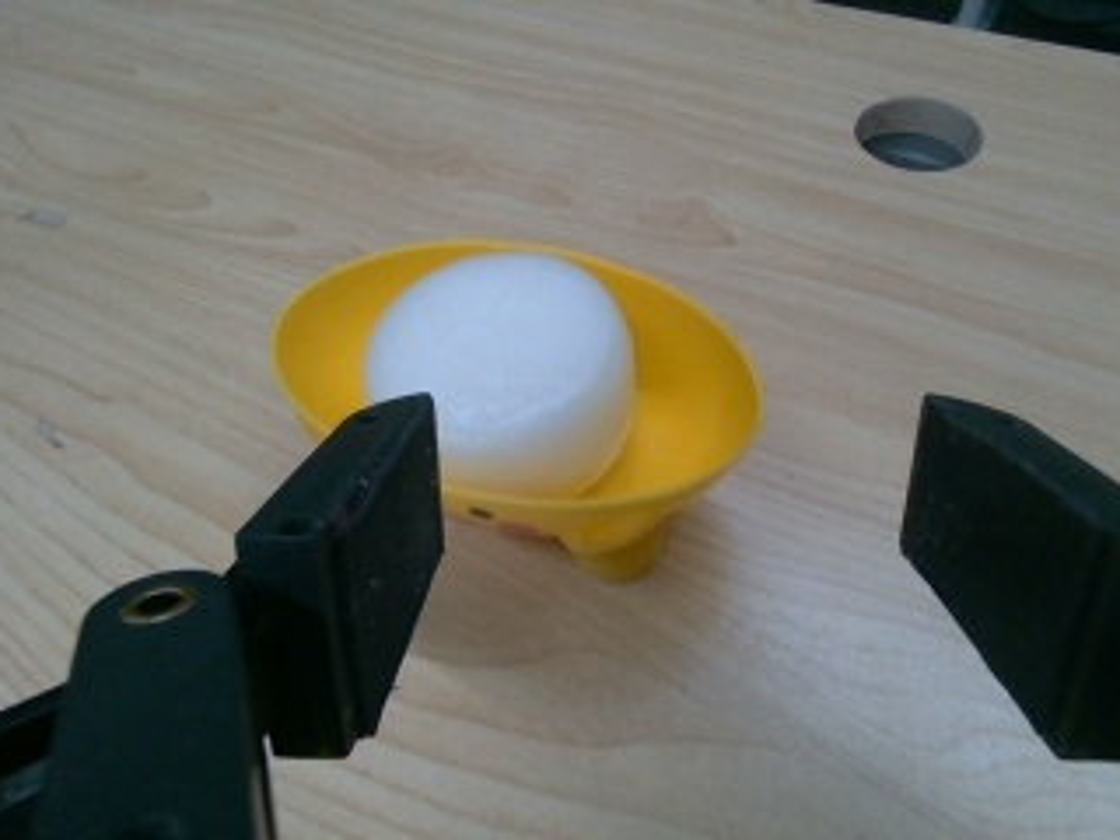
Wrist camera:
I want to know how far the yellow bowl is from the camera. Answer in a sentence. The distance from the camera to the yellow bowl is 19.7 cm.
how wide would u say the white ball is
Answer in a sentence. Edge to edge, the white ball spans 6.3 cm.
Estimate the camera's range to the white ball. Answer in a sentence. Relative to the camera, the white ball sits at a depth of 17.5 cm.
